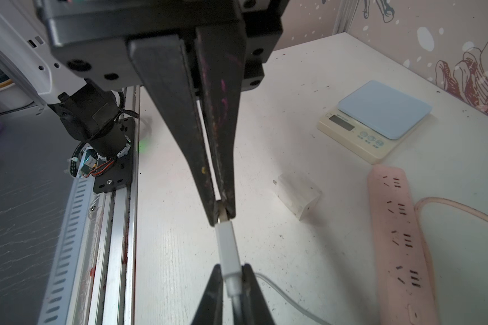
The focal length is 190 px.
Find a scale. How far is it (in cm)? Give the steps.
Pixel: (373, 119)
Endpoints: (352, 93), (398, 143)
Size in pixels = sqrt((398 - 352)^2 + (143 - 93)^2) = 68 px
True size ≈ 13.1 cm
Distance from the camera = focal length * true size / size in pixels = 190 * 13.1 / 68 = 36.6 cm
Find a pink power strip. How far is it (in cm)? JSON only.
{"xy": [408, 316], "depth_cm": 20.1}
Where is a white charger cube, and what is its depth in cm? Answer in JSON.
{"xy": [299, 192], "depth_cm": 26.9}
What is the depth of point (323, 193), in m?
0.322
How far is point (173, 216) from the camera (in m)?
0.327
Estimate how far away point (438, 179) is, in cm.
31.2
